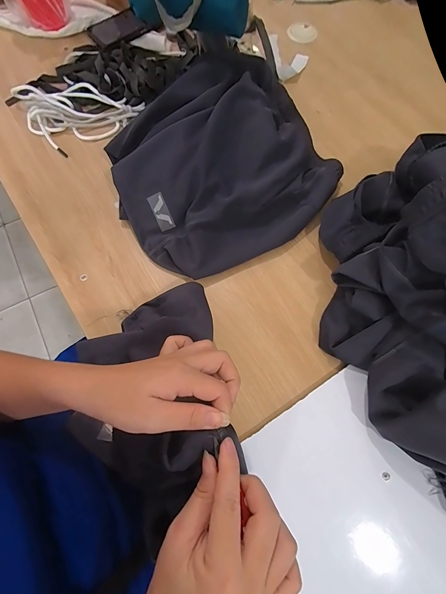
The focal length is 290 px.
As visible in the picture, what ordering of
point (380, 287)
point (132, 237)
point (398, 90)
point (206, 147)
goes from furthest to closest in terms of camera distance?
point (398, 90) → point (132, 237) → point (206, 147) → point (380, 287)

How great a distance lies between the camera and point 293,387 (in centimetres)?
40.8

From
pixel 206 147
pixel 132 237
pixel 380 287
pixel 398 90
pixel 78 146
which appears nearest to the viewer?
pixel 380 287

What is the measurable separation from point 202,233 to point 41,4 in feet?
2.069

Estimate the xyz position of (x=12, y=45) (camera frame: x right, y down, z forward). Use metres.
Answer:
(-0.459, -0.548, 0.630)

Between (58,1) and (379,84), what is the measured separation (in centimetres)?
69.9

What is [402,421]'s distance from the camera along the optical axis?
0.338m

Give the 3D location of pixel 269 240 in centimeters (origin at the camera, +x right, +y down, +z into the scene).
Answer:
(7.5, -9.0, 46.3)

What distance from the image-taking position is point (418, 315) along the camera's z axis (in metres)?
0.344

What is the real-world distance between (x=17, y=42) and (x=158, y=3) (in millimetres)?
433

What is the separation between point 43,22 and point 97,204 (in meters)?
0.485

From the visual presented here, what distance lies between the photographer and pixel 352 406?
0.391 meters

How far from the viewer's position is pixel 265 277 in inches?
18.17

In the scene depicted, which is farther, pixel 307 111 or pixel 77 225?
pixel 307 111

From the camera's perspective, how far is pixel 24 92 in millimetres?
557

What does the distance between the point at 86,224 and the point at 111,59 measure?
0.340 m

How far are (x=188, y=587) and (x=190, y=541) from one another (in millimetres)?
25

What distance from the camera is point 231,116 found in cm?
44.7

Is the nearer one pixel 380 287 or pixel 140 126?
pixel 380 287

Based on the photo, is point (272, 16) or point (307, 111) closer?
point (307, 111)

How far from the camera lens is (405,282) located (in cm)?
35.9

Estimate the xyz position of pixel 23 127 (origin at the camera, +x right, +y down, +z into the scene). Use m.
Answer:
(-0.382, -0.325, 0.554)

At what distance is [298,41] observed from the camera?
0.639 m
